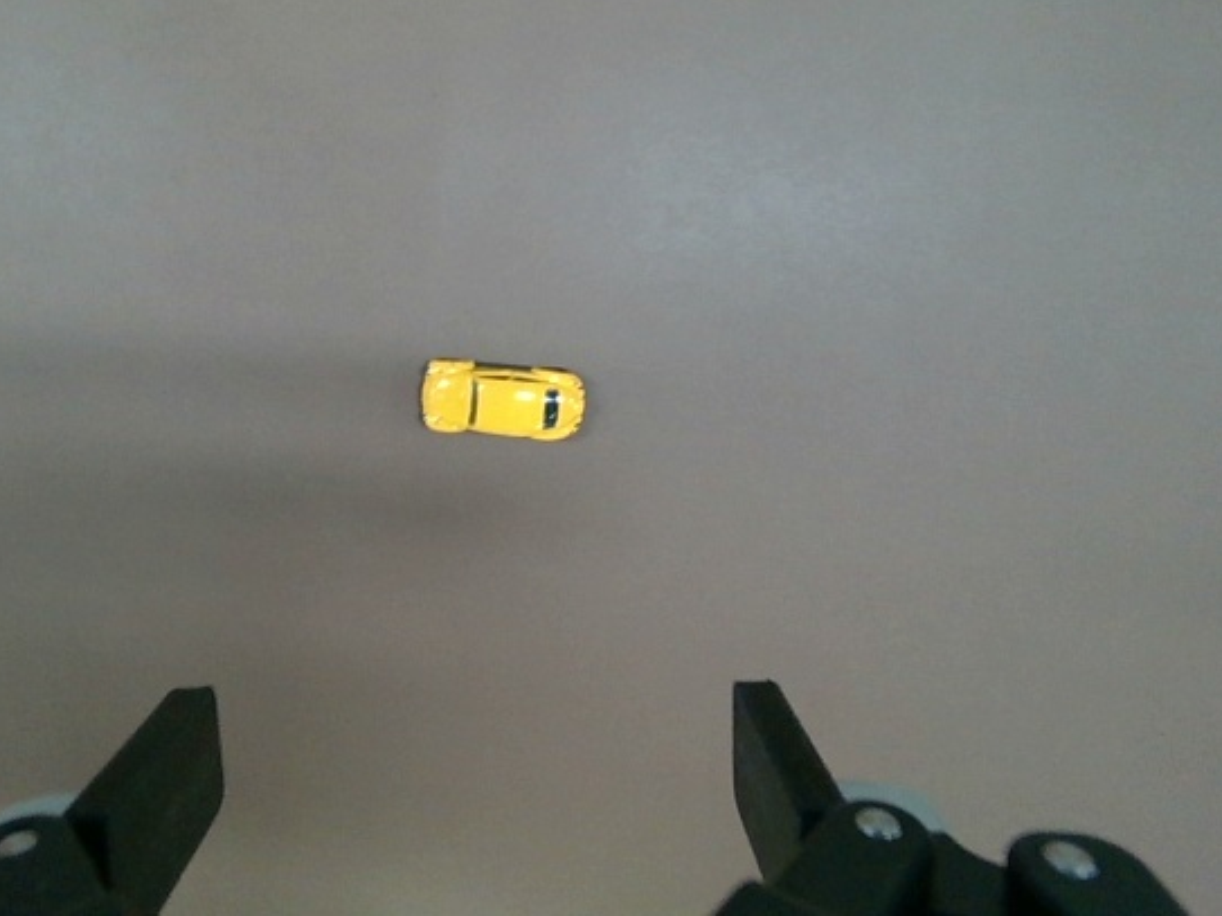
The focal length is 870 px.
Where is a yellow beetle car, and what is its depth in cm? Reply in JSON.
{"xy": [469, 397], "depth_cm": 54.6}
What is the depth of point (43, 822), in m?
0.106
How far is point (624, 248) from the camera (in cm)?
57.2
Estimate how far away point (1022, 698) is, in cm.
59.0
